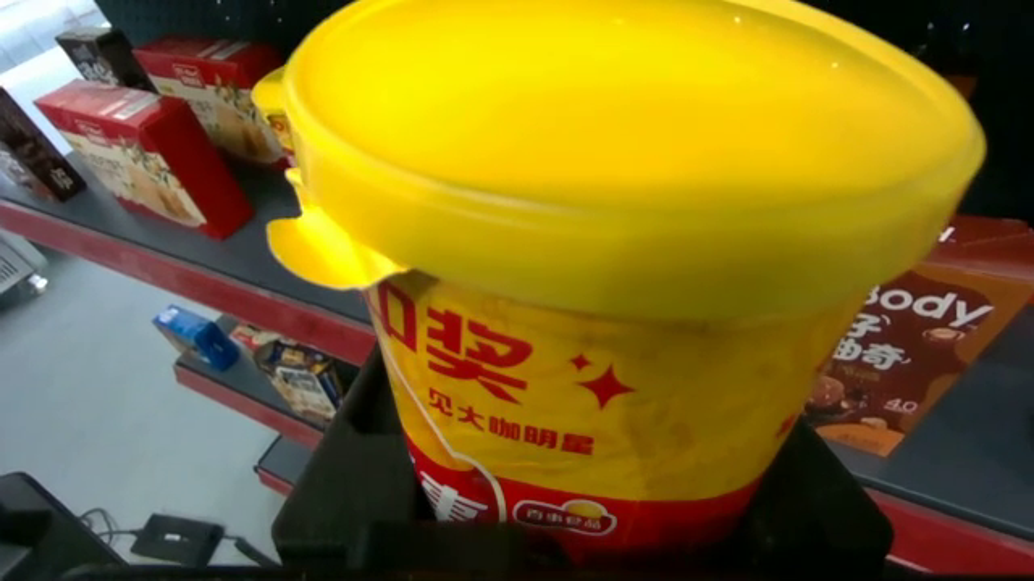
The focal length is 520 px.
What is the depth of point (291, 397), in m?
0.861
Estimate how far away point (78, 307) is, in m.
2.083
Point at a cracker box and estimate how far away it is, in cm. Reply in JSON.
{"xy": [131, 128], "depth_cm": 49.8}
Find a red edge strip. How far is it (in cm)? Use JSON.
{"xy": [317, 328], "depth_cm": 51.7}
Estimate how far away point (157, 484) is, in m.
1.538
